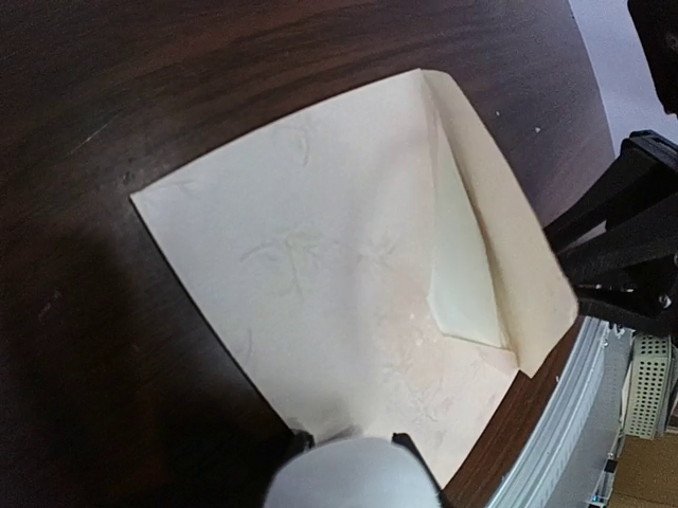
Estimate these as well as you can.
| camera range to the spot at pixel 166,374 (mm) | 72 |
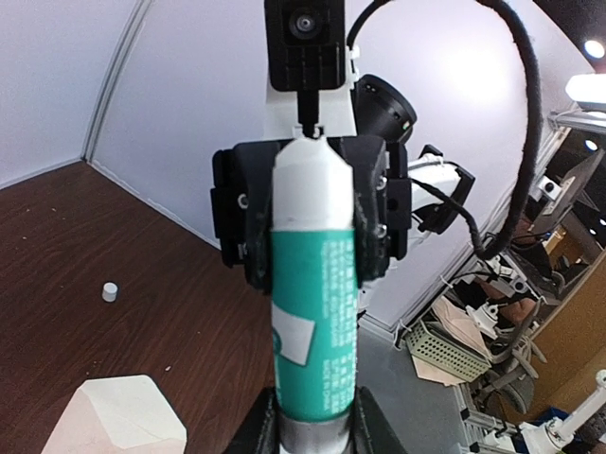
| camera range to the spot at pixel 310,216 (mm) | 71 |
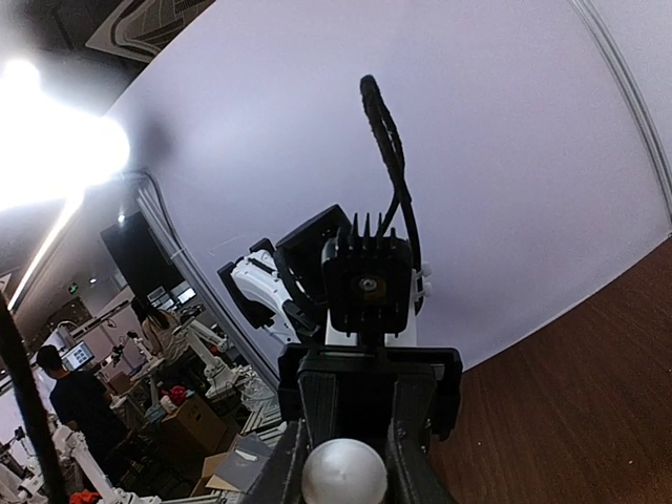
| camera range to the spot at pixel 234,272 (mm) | 483 |
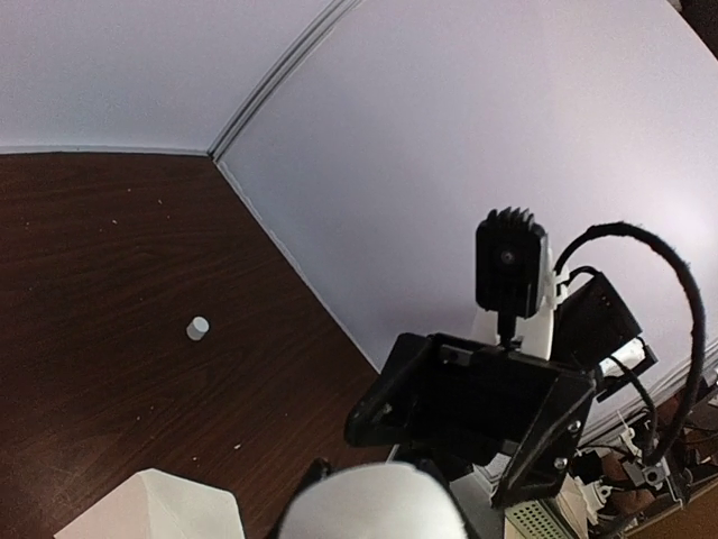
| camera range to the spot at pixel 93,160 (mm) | 485 |
